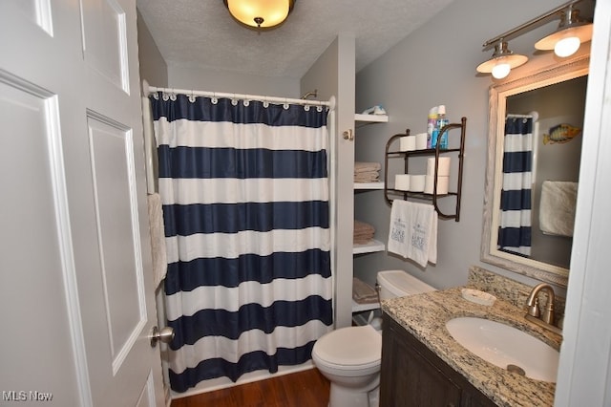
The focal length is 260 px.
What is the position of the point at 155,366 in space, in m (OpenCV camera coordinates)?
(-0.53, 0.57, 0.93)

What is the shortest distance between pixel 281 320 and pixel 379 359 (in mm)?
772

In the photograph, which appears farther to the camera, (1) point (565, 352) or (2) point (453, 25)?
(2) point (453, 25)

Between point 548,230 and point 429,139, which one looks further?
point 429,139

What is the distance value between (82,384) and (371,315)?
76.2 inches

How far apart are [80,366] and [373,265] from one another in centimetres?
209

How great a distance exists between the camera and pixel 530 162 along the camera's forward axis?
44.9 inches

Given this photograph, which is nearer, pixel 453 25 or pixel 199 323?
pixel 453 25

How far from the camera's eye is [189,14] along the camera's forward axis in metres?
1.58

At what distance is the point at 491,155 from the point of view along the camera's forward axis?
1268 millimetres

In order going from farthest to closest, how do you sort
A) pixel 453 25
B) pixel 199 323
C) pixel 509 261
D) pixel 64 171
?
pixel 199 323, pixel 453 25, pixel 509 261, pixel 64 171

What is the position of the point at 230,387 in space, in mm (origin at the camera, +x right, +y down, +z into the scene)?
(-536, 1314, 1885)

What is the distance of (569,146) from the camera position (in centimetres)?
100

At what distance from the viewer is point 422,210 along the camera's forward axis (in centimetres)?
161

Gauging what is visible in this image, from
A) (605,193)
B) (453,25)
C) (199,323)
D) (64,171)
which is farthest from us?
(199,323)

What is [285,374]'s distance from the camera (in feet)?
6.56

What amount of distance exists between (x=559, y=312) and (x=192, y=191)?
1904 millimetres

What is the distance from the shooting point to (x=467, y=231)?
1.44 metres

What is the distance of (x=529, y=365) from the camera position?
0.98 meters

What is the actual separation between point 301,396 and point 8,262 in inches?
76.0

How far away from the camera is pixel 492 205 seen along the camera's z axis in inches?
50.6

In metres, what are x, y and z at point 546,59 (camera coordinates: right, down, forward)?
(0.97, -0.58, 1.06)

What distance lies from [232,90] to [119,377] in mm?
2418
